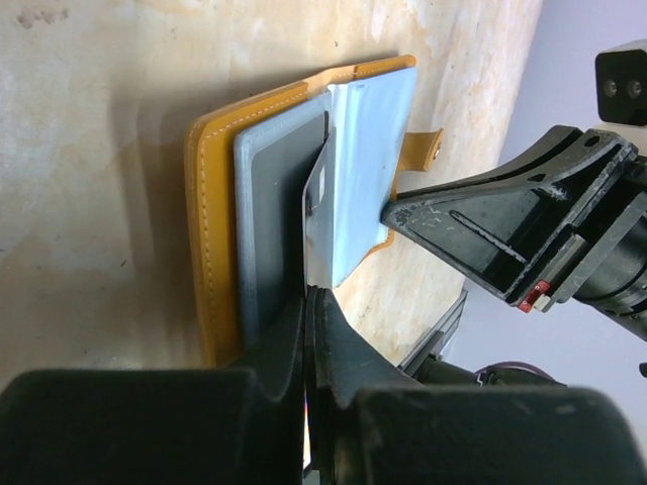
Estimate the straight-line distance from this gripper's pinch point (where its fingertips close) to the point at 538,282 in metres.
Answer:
0.14

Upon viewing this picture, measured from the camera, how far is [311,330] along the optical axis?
11.0 centimetres

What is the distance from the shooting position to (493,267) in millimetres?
243

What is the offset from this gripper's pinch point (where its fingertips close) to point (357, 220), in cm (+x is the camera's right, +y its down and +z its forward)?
(1.9, -2.9, 5.2)

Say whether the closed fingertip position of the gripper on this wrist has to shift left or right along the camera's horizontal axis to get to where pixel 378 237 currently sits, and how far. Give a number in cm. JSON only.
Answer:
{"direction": "right", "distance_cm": 3.4}

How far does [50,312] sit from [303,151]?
8.0 cm

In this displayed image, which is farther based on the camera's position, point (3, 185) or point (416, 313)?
point (416, 313)

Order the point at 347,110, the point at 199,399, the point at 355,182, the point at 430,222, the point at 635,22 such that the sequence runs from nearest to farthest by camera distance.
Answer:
1. the point at 199,399
2. the point at 347,110
3. the point at 355,182
4. the point at 430,222
5. the point at 635,22

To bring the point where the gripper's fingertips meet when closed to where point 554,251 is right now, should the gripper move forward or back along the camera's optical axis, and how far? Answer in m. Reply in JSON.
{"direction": "forward", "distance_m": 0.078}

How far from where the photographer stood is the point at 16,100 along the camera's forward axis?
0.235 ft

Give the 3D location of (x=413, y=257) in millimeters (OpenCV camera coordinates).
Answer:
(74, 12, 359)

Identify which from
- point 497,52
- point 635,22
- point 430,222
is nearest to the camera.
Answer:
point 430,222

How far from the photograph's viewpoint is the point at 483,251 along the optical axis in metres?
0.24

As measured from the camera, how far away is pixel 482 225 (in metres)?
0.24

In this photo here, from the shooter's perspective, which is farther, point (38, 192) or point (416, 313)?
point (416, 313)

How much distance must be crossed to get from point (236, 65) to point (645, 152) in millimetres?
221

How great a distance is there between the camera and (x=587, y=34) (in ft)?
2.16

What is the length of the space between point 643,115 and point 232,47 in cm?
22.8

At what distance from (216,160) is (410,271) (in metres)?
0.28

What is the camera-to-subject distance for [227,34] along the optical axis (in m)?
0.11

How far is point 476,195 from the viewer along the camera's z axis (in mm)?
231

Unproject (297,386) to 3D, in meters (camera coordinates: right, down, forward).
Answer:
(-0.004, 0.025, 0.075)

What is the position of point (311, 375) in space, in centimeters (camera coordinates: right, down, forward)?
(-0.2, 2.5, 8.2)

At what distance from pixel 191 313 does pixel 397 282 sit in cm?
22.9

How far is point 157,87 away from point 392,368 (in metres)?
0.08

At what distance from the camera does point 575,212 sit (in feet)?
0.74

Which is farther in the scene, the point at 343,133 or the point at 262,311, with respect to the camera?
the point at 343,133
